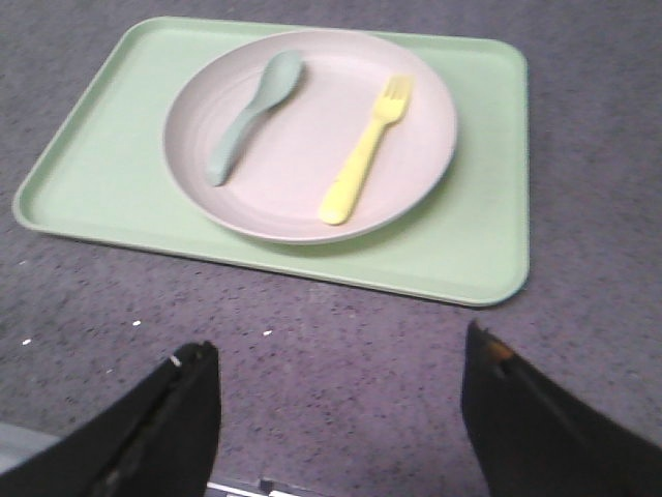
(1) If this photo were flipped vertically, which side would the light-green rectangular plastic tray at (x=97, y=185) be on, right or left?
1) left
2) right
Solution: 1
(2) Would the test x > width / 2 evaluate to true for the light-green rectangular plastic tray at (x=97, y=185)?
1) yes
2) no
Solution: 2
